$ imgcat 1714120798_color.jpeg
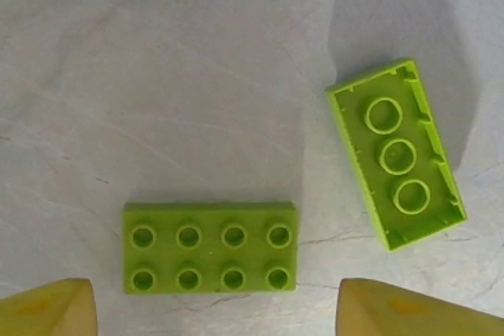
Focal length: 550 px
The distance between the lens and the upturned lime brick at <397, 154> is 19.5 cm.
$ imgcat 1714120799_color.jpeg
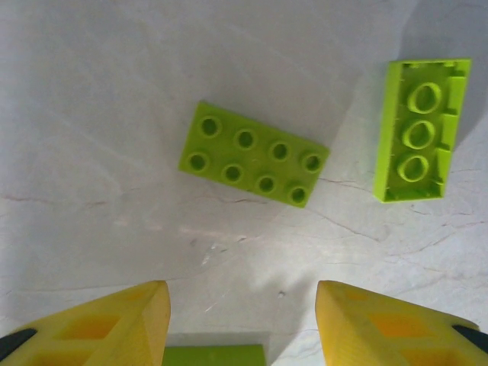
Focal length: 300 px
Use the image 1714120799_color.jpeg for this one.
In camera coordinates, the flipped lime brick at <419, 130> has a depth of 13.7 cm.
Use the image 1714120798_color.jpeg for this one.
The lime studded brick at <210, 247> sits 19.6 cm from the camera.
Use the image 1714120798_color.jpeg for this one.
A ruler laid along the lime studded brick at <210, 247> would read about 6.2 cm.
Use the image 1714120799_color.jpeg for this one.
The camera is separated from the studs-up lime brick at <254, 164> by 13.4 cm.
